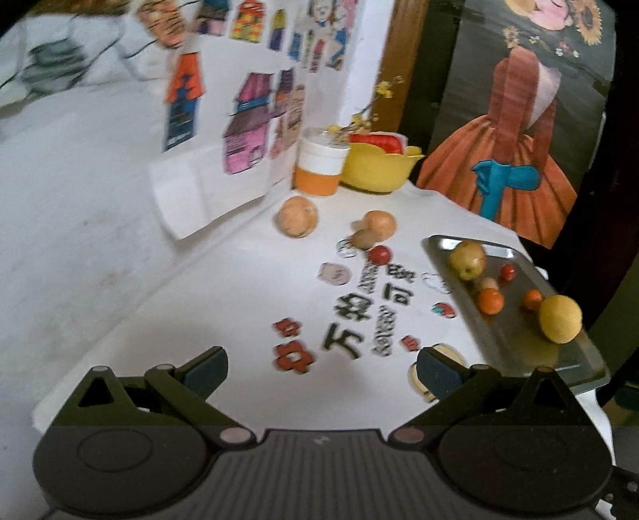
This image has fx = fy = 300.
Question: Please determine how far apart the metal tray at (x=513, y=345) and the tan round fruit at (x=296, y=219) are.
(a) 29.1 cm (b) 13.4 cm
Answer: a

Question: The tan round fruit at (x=296, y=219) width?
(a) 3.1 cm (b) 4.8 cm
Answer: b

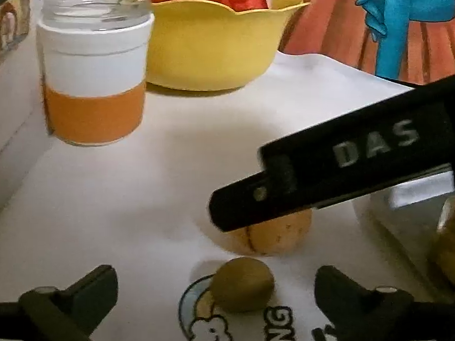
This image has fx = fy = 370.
Question: The small brown kiwi at (x=242, y=286) width?
Answer: 3.0 cm.

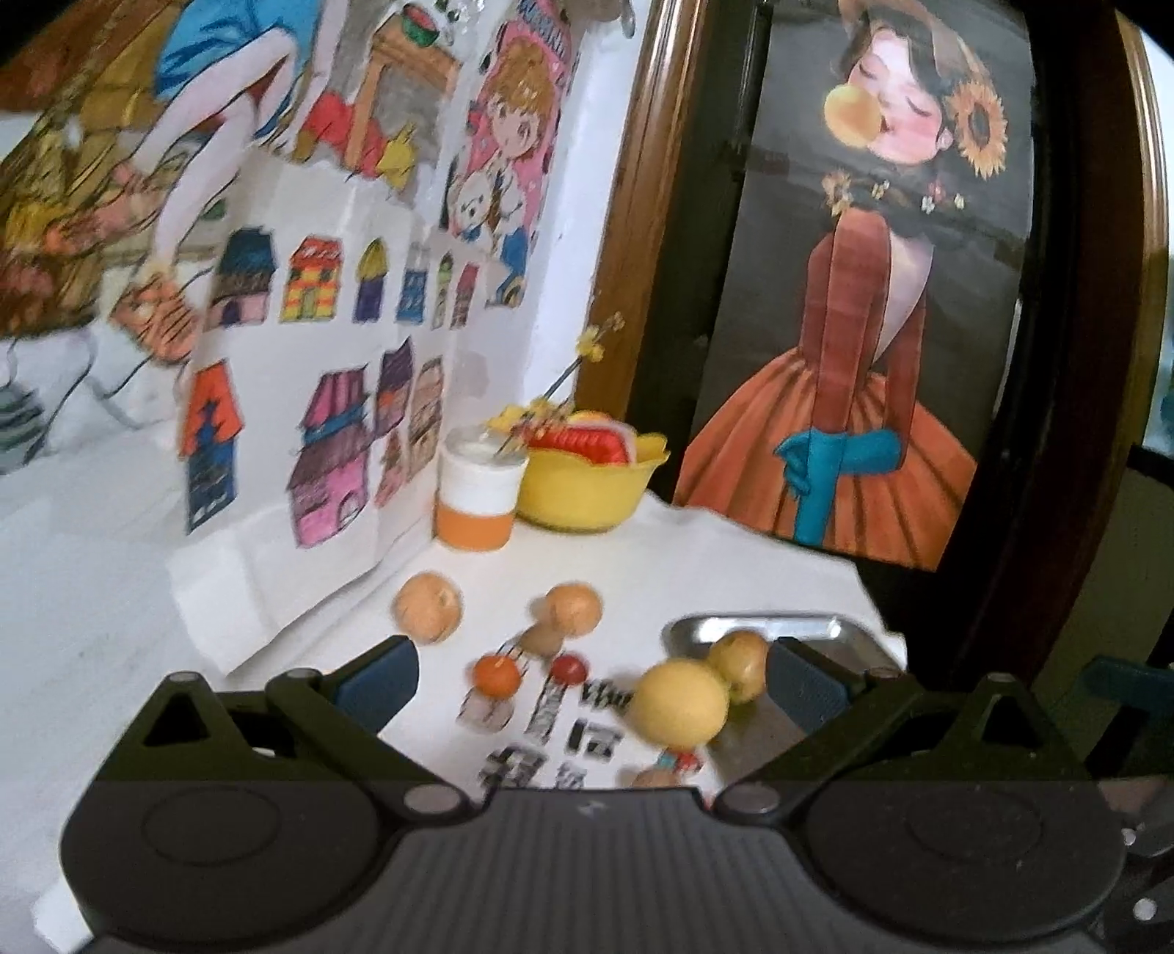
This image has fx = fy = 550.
Question: The orange-and-white cup width?
(a) 3.8 cm (b) 1.9 cm (c) 7.6 cm (d) 15.2 cm
Answer: c

